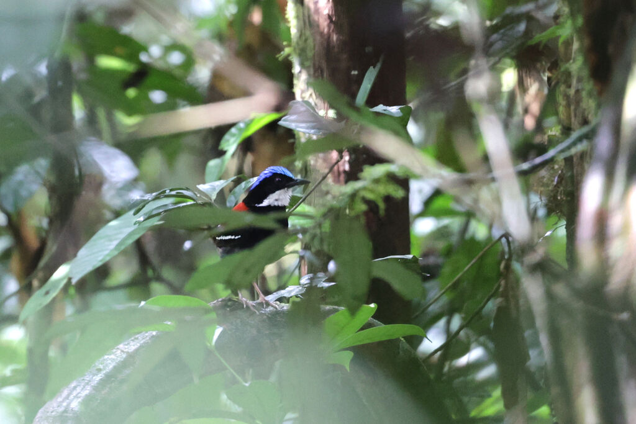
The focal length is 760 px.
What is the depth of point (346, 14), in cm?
81.7
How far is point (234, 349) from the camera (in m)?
0.70
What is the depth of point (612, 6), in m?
0.57
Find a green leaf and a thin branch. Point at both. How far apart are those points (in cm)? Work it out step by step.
Green leaf: at (90, 257), depth ≈ 75.9 cm
Thin branch: at (460, 274), depth ≈ 77.1 cm
Difference across the image ≈ 37.1 cm
Depth difference = 77.1 - 75.9 = 1.2 cm
Total distance = √(difference across the image² + depth difference²) = √(37.1² + 1.2²) = 37.1 cm
